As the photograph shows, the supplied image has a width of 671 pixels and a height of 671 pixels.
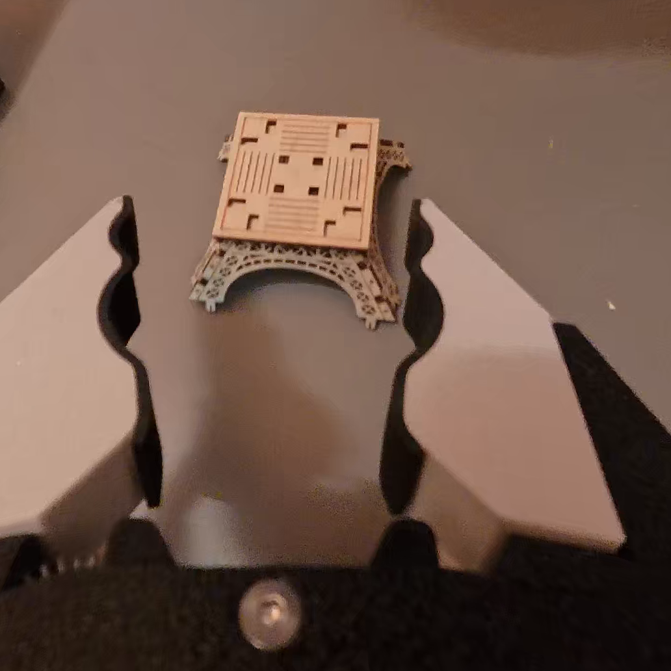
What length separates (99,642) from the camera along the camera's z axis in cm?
5.1

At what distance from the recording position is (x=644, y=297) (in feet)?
0.611

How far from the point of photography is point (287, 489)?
16.6 centimetres

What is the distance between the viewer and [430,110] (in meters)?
0.207

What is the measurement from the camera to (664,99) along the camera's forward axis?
210 mm

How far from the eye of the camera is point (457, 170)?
199mm

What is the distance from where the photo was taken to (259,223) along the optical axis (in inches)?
6.07

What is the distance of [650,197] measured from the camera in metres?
0.197

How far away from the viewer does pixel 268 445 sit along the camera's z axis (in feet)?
0.555
